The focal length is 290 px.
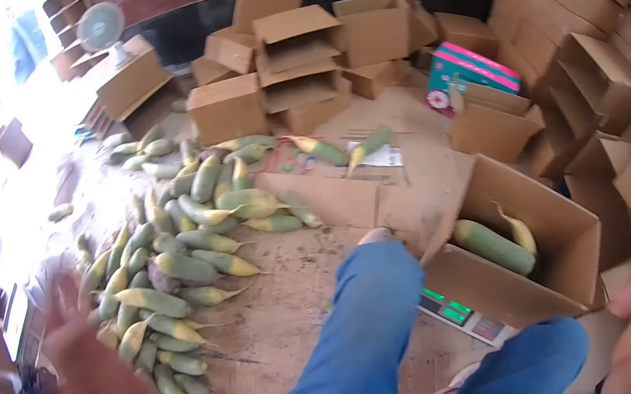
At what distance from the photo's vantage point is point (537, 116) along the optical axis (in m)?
0.803

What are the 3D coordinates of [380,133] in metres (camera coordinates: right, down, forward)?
(0.237, -0.233, 1.033)

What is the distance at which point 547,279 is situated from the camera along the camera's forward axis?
53.7cm

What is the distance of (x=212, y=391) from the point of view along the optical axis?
2.145 ft

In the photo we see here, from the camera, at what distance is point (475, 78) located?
885 mm

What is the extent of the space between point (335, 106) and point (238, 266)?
71.8 cm

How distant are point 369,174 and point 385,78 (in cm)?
47.3

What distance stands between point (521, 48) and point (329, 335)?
4.082 feet

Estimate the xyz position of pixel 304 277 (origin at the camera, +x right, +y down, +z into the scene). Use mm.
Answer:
(-34, 234, 830)

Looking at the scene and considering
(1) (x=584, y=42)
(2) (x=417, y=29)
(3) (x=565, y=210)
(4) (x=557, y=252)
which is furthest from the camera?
(2) (x=417, y=29)

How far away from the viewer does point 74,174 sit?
1131mm

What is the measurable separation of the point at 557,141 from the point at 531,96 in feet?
0.654

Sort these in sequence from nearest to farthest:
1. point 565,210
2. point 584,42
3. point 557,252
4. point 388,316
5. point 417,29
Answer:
point 388,316 → point 565,210 → point 557,252 → point 584,42 → point 417,29

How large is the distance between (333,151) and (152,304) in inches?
29.93

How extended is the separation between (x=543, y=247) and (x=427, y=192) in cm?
46.5

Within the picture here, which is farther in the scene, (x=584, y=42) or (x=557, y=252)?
(x=584, y=42)

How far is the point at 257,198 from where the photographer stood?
0.828 meters

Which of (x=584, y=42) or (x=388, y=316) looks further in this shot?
(x=584, y=42)

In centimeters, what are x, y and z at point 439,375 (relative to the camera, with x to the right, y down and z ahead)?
(32.9, 49.8, 64.4)

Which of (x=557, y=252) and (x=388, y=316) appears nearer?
(x=388, y=316)

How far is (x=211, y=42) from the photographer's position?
106.2 centimetres

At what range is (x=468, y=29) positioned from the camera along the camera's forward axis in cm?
105.1

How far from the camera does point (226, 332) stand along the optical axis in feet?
2.458
